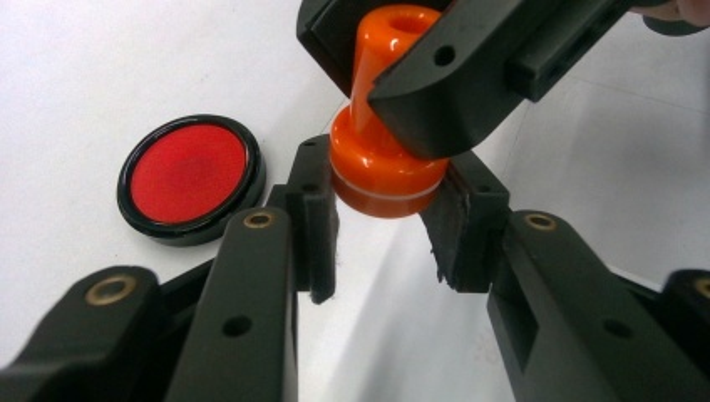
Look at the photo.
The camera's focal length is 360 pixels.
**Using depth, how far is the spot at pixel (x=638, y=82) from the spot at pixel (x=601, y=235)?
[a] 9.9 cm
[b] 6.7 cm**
a

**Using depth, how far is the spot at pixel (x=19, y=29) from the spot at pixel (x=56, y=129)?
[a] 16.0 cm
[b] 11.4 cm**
b

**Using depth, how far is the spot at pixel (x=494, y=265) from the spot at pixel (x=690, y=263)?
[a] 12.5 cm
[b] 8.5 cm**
a

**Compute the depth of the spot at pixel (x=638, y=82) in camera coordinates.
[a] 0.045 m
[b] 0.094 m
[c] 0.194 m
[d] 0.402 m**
c

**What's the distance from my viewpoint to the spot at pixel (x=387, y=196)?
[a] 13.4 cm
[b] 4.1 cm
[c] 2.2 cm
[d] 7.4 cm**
d

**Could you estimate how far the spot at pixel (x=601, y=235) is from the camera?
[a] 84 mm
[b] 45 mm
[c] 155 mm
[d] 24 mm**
c

